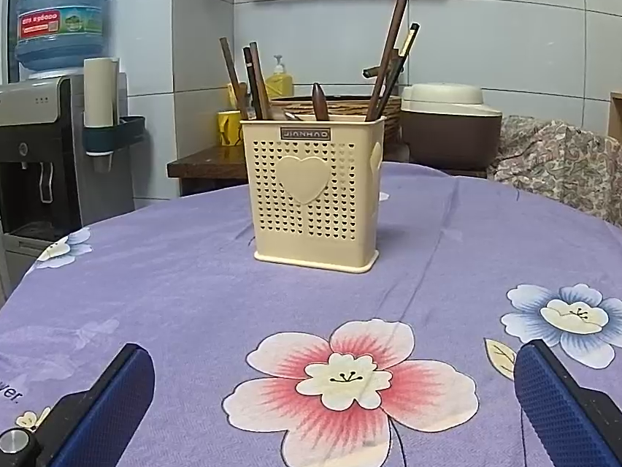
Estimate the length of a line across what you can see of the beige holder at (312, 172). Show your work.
Actual span ≈ 13.5 cm
Edges: (249, 189), (378, 195)
Span in the image = √((378 - 249)² + (195 - 189)²) = 129 px
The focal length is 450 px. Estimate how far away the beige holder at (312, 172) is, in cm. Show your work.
Depth = focal length × actual span / span in the image = 450 × 13.5 / 129 = 47.1 cm
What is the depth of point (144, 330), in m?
0.349
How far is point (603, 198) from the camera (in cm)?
90.0
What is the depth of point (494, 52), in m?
1.291
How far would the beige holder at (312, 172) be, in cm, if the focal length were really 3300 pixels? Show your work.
Depth = focal length × actual span / span in the image = 3300 × 13.5 / 129 = 345.3 cm
